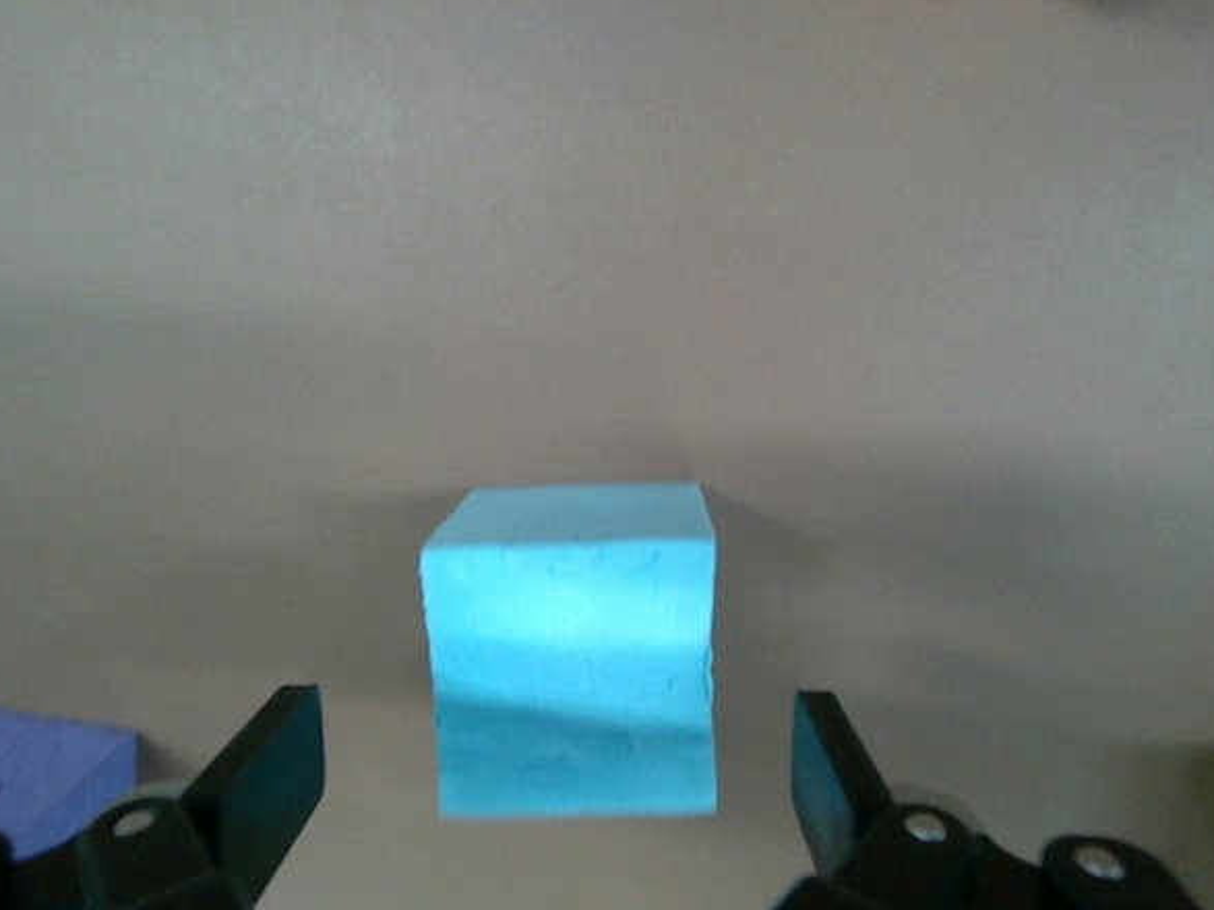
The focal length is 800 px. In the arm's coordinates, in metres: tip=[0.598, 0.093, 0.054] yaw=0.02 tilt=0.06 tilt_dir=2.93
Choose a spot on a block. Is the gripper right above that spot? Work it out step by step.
Block: pixel (571, 642)
Spot straight below the gripper: (566, 701)
Error right in the picture ≈ 0.002 m
Error up in the picture ≈ 0.013 m
Picture right, in the arm's axes = (cos(yaw), sin(yaw)) = (cos(0.02), sin(0.02)) = (1.000, 0.020)
Picture up, in the arm's axes = (-sin(yaw), cos(yaw)) = (-0.020, 1.000)
Move = error right × picture right + error up × picture up = 0.002 × (1.000, 0.020) + 0.013 × (-0.020, 1.000) = (0.002, 0.013) m
New position = tip + move = (0.598, 0.093) + (0.002, 0.013) = (0.600, 0.106) m
Distance to move = √(0.002² + 0.013²) = 0.013 m
Lined up (within 0.02 m)? 0.013 < 0.02, so yes
